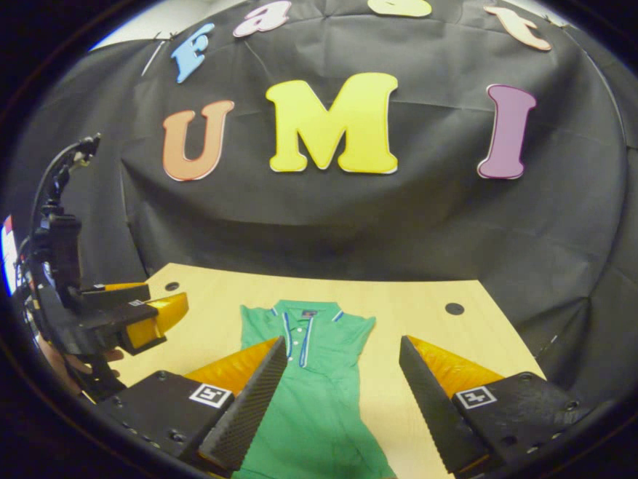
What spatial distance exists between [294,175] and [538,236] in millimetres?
730

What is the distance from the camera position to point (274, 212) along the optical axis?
68.8cm

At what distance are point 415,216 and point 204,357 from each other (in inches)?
24.39

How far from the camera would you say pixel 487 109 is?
1.232ft

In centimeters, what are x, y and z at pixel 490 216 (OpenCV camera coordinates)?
(44.8, -7.9, 50.9)

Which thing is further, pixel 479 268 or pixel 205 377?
pixel 479 268

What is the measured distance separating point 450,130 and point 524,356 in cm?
59.8

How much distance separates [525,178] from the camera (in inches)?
16.49

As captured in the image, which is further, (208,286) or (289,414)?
(208,286)

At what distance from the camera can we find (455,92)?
392 mm

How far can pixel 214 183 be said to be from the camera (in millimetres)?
695

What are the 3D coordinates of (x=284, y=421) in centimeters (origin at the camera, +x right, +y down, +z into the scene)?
(-6.0, 30.2, 24.9)

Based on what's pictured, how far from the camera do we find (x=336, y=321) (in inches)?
19.09

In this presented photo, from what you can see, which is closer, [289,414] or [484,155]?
[289,414]

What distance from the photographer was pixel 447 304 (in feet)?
1.694

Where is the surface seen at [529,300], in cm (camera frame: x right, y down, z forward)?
(63.2, 19.6, 48.7)

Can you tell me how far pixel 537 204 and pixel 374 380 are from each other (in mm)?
636

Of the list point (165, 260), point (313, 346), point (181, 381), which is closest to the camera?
point (181, 381)

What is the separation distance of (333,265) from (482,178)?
506 millimetres

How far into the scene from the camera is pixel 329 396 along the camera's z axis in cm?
30.2

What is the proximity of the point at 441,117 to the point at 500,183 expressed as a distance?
235 mm

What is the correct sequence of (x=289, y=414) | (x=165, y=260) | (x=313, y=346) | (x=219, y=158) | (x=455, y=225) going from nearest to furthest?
(x=289, y=414) → (x=313, y=346) → (x=455, y=225) → (x=219, y=158) → (x=165, y=260)

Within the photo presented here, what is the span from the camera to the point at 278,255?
75.2 cm
